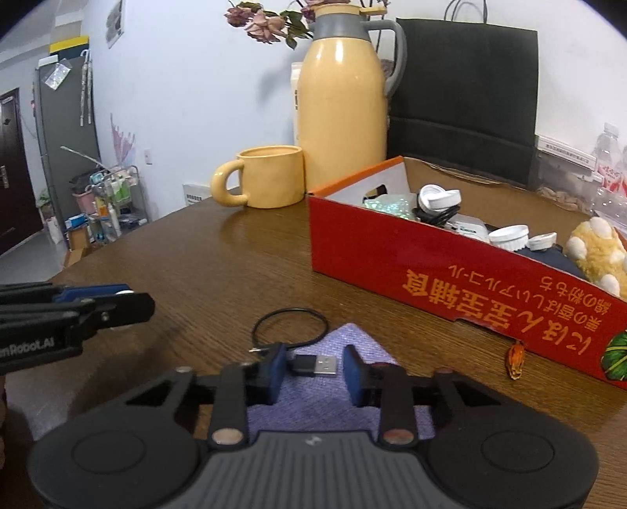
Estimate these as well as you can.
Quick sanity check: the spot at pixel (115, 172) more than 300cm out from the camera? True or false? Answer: false
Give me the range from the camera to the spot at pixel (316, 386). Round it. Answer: 16cm
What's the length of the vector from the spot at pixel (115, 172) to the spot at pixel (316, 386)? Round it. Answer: 175cm
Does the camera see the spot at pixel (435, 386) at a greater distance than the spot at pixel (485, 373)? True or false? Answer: false
